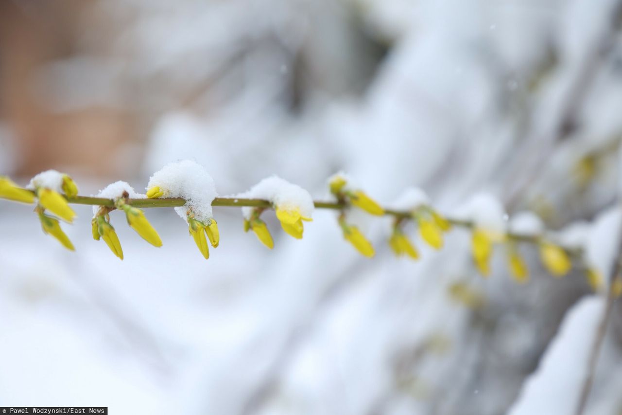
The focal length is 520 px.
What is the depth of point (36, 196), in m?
0.15
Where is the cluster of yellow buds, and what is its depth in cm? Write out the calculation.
Location: (358, 202)
Endpoints: (340, 173), (369, 257)
Apparent size = sqrt((369 - 340)**2 + (257 - 173)**2) = 89 px
Real size ~ 3.5 cm
Distance = focal length * real size / apparent size = 520 * 3.5 / 89 = 20.4 cm
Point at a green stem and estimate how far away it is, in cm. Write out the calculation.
Location: (266, 203)
Endpoints: (68, 199), (576, 252)
Apparent size = sqrt((576 - 68)**2 + (252 - 199)**2) = 511 px
Real size ~ 16.8 cm
Distance = focal length * real size / apparent size = 520 * 16.8 / 511 = 17.1 cm
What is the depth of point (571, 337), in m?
0.24
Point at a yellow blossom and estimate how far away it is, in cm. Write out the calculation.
Location: (482, 250)
Endpoints: (479, 228), (484, 275)
Apparent size = sqrt((484 - 479)**2 + (275 - 228)**2) = 47 px
Real size ~ 2.1 cm
Distance = focal length * real size / apparent size = 520 * 2.1 / 47 = 23.2 cm
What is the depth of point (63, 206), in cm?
15.1
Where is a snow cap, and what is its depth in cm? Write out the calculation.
Location: (187, 188)
Endpoints: (162, 168), (213, 215)
Apparent size = sqrt((213 - 162)**2 + (215 - 168)**2) = 69 px
Real size ~ 2.2 cm
Distance = focal length * real size / apparent size = 520 * 2.2 / 69 = 16.6 cm
